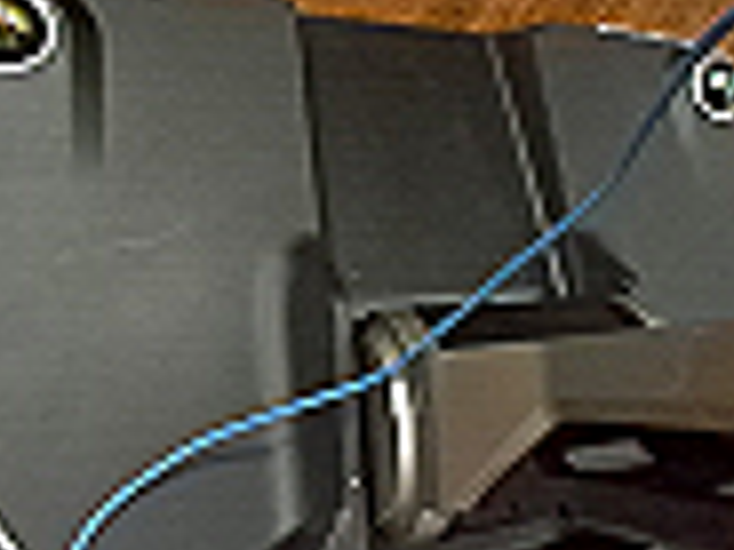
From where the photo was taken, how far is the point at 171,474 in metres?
0.399

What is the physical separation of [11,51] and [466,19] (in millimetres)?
584

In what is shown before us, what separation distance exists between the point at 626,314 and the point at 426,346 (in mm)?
136

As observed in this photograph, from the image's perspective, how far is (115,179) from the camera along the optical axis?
1.430ft

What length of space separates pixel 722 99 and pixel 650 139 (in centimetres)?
9.0

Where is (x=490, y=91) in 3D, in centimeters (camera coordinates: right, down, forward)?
(10.2, -15.2, 58.5)

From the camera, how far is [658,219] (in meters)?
0.555

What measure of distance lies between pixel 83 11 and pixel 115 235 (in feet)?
0.465

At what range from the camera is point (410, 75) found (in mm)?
565

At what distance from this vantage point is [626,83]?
1.910ft

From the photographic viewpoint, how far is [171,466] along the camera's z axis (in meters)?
0.399

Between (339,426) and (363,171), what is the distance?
190 mm

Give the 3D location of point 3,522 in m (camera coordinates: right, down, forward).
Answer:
(-0.173, 0.119, 0.379)

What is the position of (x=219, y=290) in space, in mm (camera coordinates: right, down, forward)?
(-84, 9, 432)

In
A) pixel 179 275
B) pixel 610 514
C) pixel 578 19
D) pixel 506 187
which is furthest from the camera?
pixel 578 19

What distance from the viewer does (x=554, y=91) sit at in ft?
1.827

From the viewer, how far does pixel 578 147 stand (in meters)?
0.549

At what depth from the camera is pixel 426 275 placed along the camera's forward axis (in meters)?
0.507

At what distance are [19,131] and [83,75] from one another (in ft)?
0.160

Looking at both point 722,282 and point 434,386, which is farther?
point 722,282

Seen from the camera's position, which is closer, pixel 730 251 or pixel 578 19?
pixel 730 251

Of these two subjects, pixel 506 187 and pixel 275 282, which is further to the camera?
pixel 506 187

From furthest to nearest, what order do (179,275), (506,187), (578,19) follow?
(578,19) → (506,187) → (179,275)
